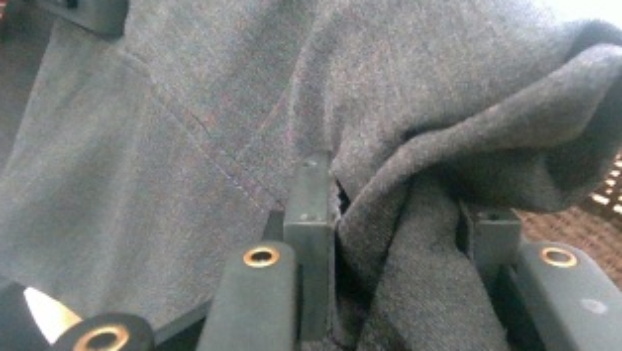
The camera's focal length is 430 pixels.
[request] From the viewpoint of this shot, is the spot at pixel <222, 318> under 40 millimeters away? Write 1 for yes and 0 for no.
[reply] 0
[request] What is the distance between the camera and the spot at pixel <456, 157>?
[reply] 75 millimeters.
[request] What's the depth to the spot at pixel <514, 106>?
[reply] 63 millimeters.
[request] I want to know how far the spot at pixel <381, 266> is from the camera.
[reply] 80 millimeters.
